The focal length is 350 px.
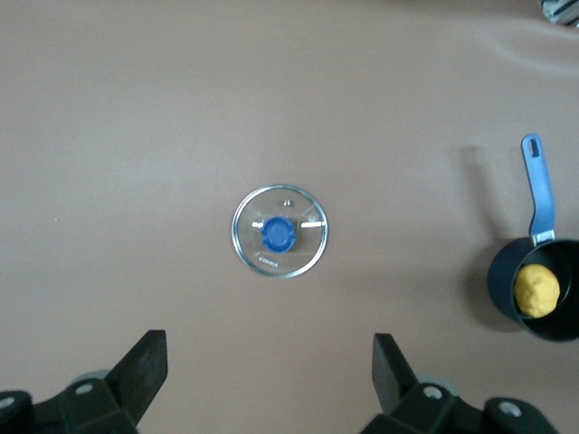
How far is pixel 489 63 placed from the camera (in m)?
0.622

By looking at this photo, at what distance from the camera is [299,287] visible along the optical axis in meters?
0.649

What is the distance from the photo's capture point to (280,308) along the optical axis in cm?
65.1

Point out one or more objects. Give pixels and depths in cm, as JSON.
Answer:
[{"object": "pot", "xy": [504, 282], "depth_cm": 58.3}, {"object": "lid", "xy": [280, 231], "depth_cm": 58.5}]

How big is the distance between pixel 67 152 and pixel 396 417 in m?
0.726

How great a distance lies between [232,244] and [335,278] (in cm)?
20.0

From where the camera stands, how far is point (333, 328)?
652mm

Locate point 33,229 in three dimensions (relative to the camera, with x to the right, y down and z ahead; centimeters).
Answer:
(-48.4, 1.6, 64.8)

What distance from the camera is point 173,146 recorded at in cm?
63.7

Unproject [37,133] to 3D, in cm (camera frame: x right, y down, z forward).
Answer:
(-46.8, -16.1, 63.8)

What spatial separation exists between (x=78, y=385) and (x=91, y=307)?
64.0 centimetres

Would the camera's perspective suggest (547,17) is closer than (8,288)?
Yes

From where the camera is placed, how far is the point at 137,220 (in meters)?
0.645

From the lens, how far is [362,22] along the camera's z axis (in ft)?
2.037

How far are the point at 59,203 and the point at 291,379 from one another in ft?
1.783

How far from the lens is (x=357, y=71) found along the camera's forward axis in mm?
626
